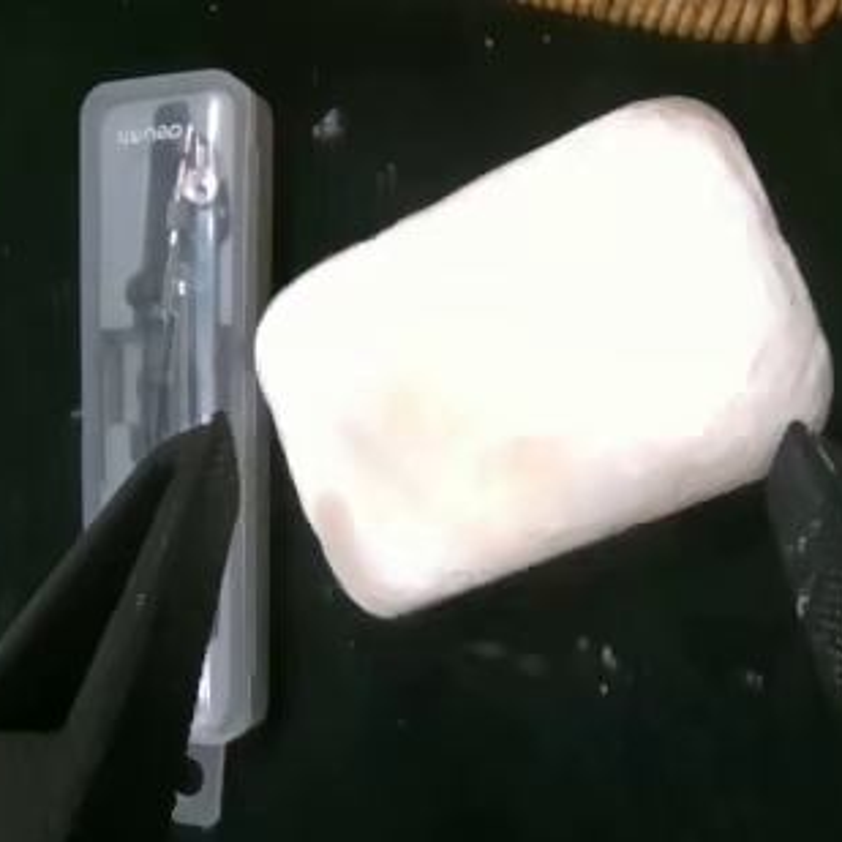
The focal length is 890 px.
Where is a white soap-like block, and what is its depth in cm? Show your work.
Position in the image: (546, 363)
Edge pixels: (290, 460), (788, 253)
Apparent size = √((788 - 290)² + (460 - 253)²) = 539 px
Real size ≈ 8.1 cm
Distance = focal length × real size / apparent size = 890 × 8.1 / 539 = 13.4 cm
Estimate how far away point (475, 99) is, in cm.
15.5
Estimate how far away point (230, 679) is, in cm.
16.9
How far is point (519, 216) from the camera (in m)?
0.13
